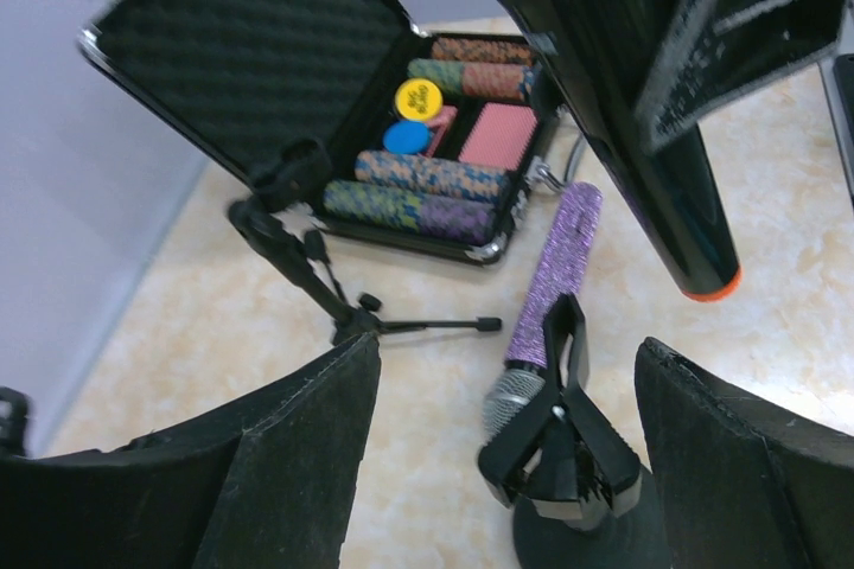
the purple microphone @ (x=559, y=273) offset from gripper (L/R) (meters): 0.047 to the right
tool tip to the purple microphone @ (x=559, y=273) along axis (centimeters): 19.8
